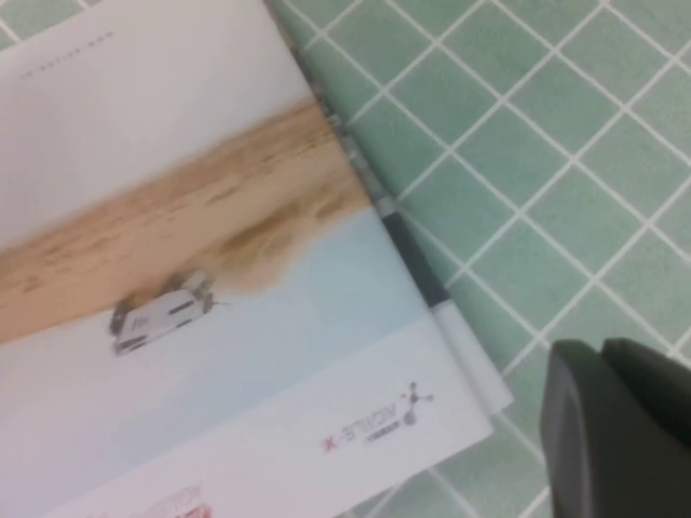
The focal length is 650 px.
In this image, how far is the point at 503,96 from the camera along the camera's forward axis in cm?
34.8

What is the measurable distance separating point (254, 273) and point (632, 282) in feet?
0.601

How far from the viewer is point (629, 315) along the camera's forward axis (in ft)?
1.033

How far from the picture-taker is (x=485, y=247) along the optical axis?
327mm

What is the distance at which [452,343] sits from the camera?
0.984 ft

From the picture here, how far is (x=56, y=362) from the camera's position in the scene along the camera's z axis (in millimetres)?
310

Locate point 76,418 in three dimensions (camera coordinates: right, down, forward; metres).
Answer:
(-0.120, 0.070, 0.302)

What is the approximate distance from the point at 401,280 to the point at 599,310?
0.320 feet

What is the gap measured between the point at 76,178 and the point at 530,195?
0.757 feet

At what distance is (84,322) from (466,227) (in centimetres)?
19.3

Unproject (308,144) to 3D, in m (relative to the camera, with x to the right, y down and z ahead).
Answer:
(-0.015, -0.062, 0.330)

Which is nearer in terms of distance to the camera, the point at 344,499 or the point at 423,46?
the point at 344,499

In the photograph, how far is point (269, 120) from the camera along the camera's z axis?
33.4 cm

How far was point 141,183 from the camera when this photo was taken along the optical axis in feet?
1.083

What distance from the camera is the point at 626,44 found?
35.2 cm

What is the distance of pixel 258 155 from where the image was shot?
33.0 centimetres

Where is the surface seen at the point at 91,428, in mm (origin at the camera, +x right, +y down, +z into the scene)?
(-112, 75, 300)

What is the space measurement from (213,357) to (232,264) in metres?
0.045

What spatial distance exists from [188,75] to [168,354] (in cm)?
14.7
